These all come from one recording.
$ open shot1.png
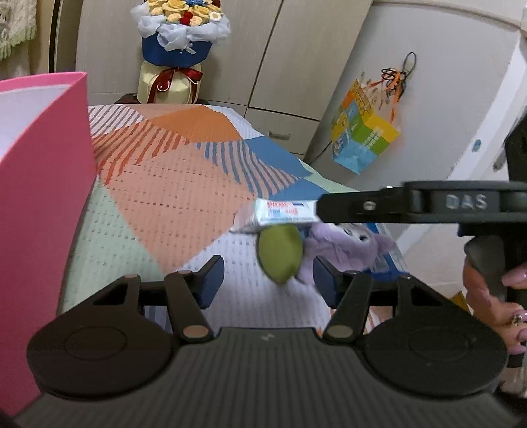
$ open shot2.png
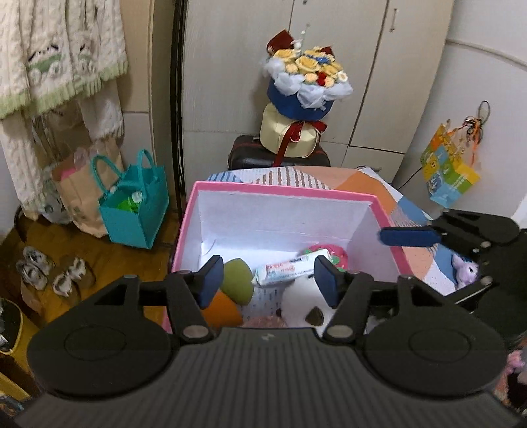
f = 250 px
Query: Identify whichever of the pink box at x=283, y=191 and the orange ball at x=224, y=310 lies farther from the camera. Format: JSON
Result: {"answer": "pink box"}
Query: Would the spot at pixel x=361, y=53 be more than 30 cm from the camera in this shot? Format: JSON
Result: {"answer": true}
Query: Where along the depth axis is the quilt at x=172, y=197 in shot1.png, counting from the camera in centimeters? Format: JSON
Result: {"answer_cm": 23.1}
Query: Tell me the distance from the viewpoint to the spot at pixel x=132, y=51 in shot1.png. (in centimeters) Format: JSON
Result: {"answer_cm": 63.8}
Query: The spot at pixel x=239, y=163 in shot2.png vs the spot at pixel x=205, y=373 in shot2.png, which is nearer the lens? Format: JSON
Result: {"answer": "spot at pixel x=205, y=373 in shot2.png"}
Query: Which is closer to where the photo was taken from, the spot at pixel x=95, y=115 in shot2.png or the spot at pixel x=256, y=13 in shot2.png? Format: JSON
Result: {"answer": "spot at pixel x=256, y=13 in shot2.png"}
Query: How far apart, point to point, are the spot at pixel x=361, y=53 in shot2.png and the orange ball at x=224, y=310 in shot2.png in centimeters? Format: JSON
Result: {"answer_cm": 95.4}
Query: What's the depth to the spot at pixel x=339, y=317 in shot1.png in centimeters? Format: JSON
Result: {"answer_cm": 6.4}
